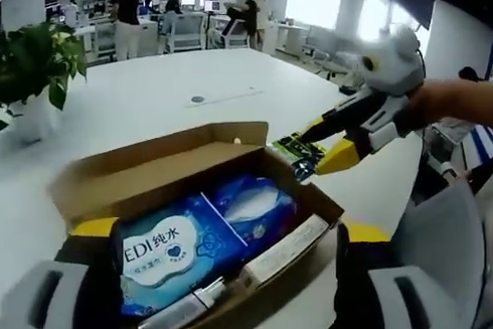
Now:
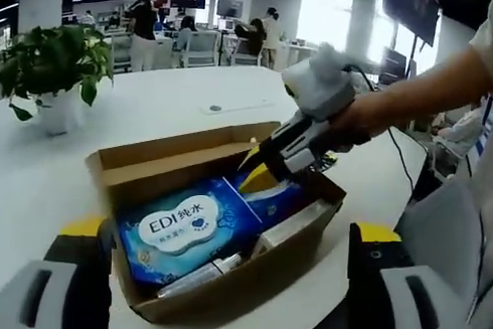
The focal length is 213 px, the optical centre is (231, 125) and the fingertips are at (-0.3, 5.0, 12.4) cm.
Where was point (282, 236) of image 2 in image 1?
[271, 268]
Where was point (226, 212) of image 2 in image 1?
[206, 237]
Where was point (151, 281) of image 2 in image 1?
[130, 313]
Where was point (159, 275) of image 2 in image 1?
[139, 307]
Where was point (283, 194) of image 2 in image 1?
[271, 213]
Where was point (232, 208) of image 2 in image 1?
[213, 232]
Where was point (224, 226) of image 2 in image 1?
[203, 254]
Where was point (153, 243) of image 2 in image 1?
[129, 275]
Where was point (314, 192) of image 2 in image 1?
[307, 209]
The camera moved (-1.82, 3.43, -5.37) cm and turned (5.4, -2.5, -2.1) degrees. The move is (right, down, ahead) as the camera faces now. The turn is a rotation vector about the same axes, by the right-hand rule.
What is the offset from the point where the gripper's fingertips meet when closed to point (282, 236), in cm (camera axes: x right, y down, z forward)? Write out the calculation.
Match in image 1: (271, 268)
Lens distortion: too large to triangulate
Estimated depth ≈ 21.8 cm
Right of the camera ≈ 5.9 cm
Down from the camera ≈ 12.9 cm
From the fingertips = (right, down, depth) − fingertips = (5.9, 12.9, 21.8) − (-0.3, 5.0, 12.4) = (6.2, 7.9, 9.4) cm
If I closed now, would that point be between the fingertips? no
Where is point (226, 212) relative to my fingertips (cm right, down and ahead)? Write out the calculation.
Match in image 1: (206, 237)
Lens distortion: too large to triangulate
Estimated depth ≈ 25.8 cm
Right of the camera ≈ -0.6 cm
Down from the camera ≈ 11.2 cm
From the fingertips = (right, down, depth) − fingertips = (-0.6, 11.2, 25.8) − (-0.3, 5.0, 12.4) = (-0.3, 6.2, 13.4) cm
If I closed now, would that point be between the fingertips? no
